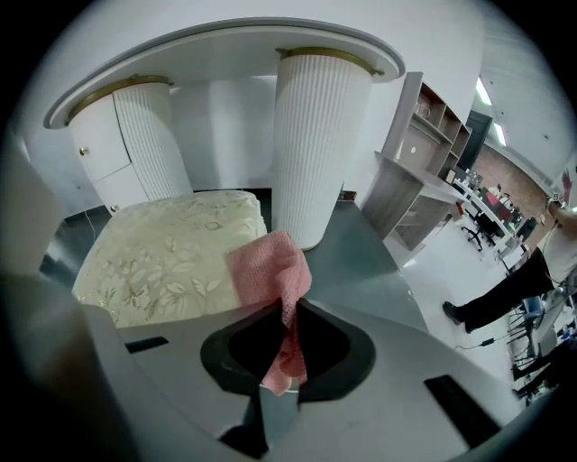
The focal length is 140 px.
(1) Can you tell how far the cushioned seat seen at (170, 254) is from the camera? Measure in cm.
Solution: I'd say 12.8 centimeters.
